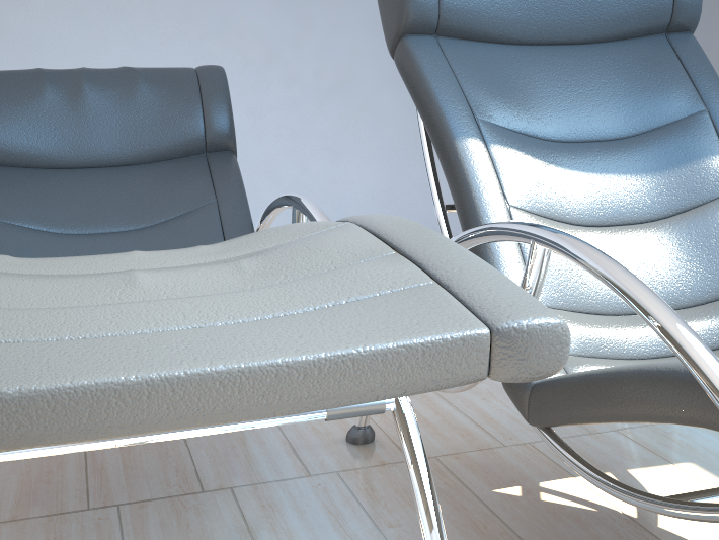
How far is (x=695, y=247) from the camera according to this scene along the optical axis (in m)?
1.77

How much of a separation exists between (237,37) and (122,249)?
92.1 inches

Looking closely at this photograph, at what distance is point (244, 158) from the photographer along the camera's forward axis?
4.22 meters

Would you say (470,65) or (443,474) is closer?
(470,65)

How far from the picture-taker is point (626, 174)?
1.83 m

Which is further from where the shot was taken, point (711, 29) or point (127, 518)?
point (711, 29)

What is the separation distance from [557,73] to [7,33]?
275cm

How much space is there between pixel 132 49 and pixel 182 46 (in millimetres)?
223

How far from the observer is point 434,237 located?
37.3 inches

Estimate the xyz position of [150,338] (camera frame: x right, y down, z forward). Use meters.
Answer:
(-0.16, 0.05, 0.70)

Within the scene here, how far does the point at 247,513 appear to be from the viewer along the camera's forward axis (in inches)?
74.6

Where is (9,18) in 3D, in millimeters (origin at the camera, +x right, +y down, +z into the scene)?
(-1481, -1062, 3814)

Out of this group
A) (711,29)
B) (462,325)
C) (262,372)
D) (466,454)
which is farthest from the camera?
(711,29)

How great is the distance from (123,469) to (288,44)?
2.57m

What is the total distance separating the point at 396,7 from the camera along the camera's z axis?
1858 millimetres

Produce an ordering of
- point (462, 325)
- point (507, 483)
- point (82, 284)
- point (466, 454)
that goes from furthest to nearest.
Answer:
point (466, 454)
point (507, 483)
point (82, 284)
point (462, 325)

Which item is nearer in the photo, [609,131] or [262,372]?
[262,372]

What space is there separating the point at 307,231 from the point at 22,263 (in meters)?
0.33

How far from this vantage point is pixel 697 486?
6.47ft

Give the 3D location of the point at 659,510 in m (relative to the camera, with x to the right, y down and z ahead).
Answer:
(0.39, 0.31, 1.17)

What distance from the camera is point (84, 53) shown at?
12.9ft

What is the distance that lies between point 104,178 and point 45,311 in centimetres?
151

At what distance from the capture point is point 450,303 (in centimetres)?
74
